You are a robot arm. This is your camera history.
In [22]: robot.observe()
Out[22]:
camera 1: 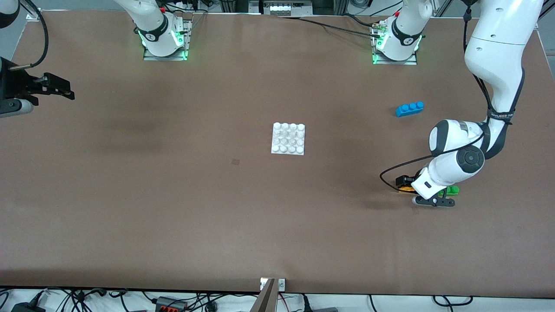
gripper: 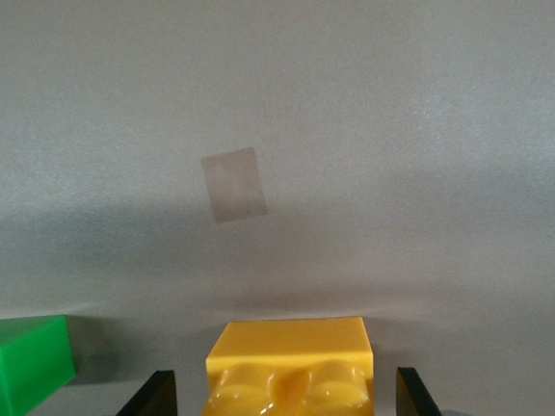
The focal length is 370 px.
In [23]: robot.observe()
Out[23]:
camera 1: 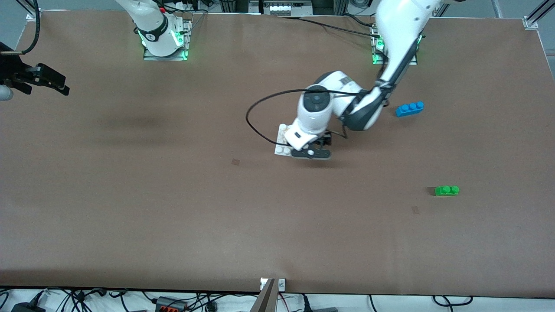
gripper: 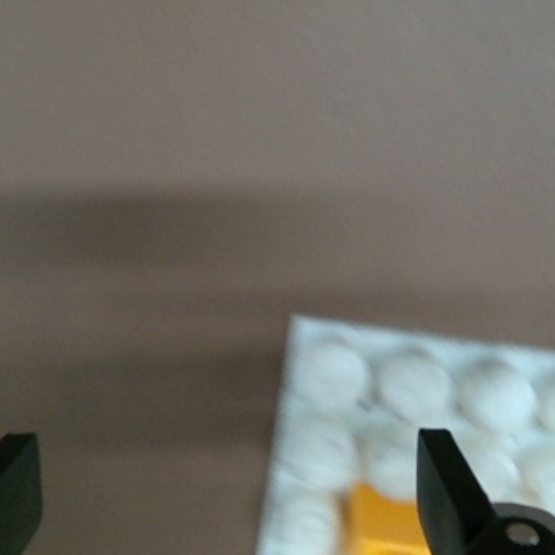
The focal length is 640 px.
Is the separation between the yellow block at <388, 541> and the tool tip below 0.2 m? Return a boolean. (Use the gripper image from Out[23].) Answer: True
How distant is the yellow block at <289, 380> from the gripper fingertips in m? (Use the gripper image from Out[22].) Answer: Approx. 0.029 m.
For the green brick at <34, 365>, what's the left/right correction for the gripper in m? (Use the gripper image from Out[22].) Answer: 0.103 m to the left.
